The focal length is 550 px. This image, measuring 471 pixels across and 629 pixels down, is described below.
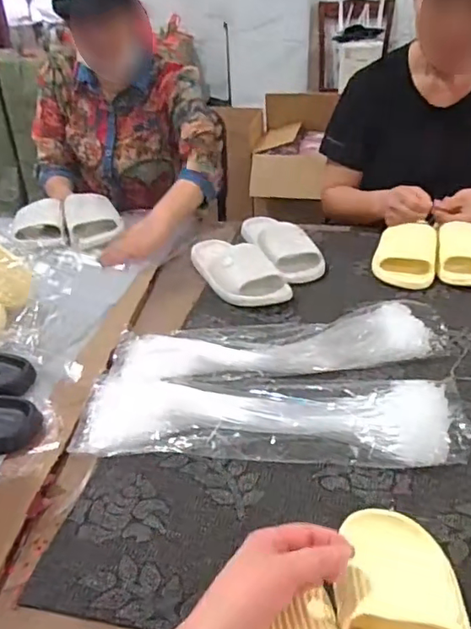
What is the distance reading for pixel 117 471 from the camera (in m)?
0.615

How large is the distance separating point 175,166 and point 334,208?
401 mm

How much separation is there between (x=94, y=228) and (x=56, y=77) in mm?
425

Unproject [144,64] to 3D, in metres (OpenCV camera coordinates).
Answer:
(-0.211, -0.581, 1.310)

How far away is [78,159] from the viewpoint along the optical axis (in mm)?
1393

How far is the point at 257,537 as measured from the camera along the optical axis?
427mm

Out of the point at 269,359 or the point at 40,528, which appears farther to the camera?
the point at 269,359

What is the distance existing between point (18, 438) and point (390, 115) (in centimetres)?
98.4

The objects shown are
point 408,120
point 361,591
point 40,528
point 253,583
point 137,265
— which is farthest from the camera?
point 408,120

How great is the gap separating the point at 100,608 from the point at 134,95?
1158mm

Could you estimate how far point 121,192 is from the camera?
1.361 meters

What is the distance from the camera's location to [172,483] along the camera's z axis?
0.597 meters

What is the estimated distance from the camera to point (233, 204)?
7.941 ft

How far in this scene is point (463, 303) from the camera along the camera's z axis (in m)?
0.891

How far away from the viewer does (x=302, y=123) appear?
2.635 m

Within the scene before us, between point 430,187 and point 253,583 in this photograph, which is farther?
point 430,187

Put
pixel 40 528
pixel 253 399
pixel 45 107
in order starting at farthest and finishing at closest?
pixel 45 107
pixel 253 399
pixel 40 528

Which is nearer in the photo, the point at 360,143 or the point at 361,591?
the point at 361,591

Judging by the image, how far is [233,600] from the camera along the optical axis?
0.370 metres

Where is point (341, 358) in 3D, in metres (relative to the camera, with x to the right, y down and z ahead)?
(0.145, 0.060, 0.753)

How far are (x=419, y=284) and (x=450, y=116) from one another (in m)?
0.436

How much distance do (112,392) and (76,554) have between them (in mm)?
222

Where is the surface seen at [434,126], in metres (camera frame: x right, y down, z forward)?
(0.421, -0.398, 1.170)
